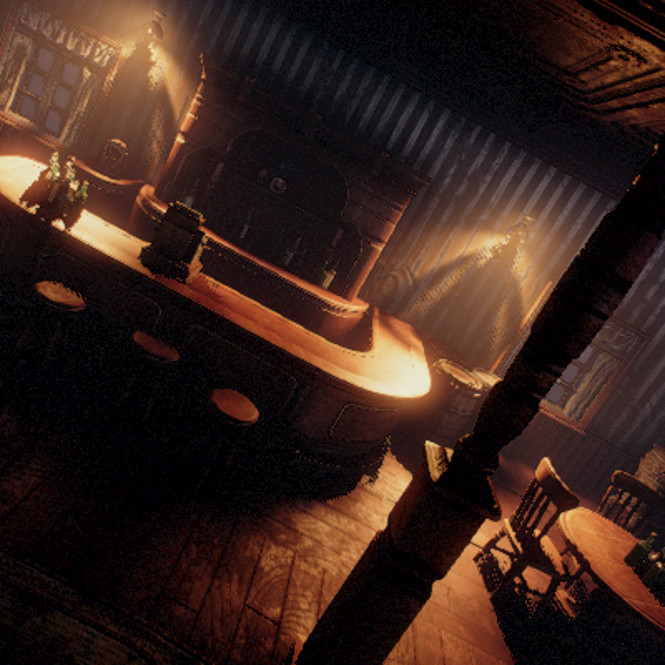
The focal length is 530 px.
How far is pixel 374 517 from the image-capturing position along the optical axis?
4.99 meters

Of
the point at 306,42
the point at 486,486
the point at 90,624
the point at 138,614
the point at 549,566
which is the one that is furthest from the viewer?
the point at 306,42

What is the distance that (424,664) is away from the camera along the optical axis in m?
3.84

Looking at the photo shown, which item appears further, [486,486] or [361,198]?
[361,198]

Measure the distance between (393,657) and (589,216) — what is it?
18.5 ft

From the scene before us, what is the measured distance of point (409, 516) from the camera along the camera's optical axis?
2.62 metres

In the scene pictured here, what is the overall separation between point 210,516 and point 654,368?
640 centimetres

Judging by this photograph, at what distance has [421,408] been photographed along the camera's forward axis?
254 inches

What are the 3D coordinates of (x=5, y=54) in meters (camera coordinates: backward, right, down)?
(-6.79, -4.38, -3.75)

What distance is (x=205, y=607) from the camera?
3353 millimetres

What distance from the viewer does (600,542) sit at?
491 centimetres

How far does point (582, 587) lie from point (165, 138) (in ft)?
23.8

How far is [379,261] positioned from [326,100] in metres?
2.25

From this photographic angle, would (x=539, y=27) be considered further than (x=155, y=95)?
No

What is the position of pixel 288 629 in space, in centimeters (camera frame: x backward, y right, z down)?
(-352, -27, 183)

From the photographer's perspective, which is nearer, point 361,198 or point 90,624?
point 90,624

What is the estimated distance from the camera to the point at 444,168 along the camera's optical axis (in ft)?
22.4

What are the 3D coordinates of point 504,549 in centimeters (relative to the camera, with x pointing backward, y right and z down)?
(-516, 160, 198)

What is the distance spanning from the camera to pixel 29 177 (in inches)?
205

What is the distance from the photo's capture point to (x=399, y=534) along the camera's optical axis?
2637 millimetres

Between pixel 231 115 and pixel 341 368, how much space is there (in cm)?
367

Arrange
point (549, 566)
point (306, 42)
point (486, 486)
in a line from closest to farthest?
point (486, 486)
point (549, 566)
point (306, 42)

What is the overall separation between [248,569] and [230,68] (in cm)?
541
